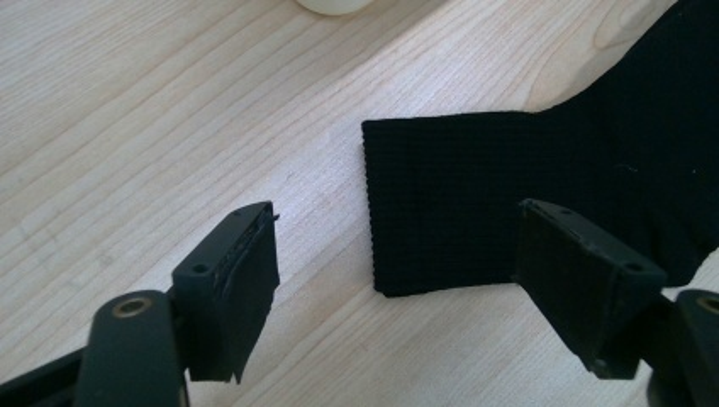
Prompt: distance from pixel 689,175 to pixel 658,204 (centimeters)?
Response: I get 2.1 centimeters.

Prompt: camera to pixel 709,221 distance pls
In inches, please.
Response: It's 6.5 inches away.

